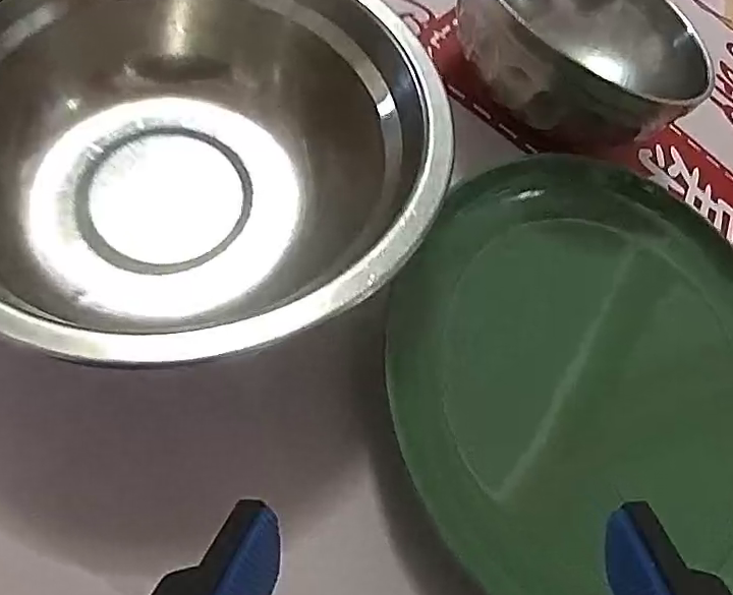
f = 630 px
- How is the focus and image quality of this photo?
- The photo is somewhat soft and grainy, with fine details smeared.
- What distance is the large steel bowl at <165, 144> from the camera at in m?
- 0.201 m
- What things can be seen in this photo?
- There are two shiny metal bowls, a green oval plate or tray, a red and white printed item, a pale surface, and two blue and black gripper tips.
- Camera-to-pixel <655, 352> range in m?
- 0.208 m
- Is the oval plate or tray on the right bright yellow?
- No, it's green.
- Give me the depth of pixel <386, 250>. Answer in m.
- 0.143 m
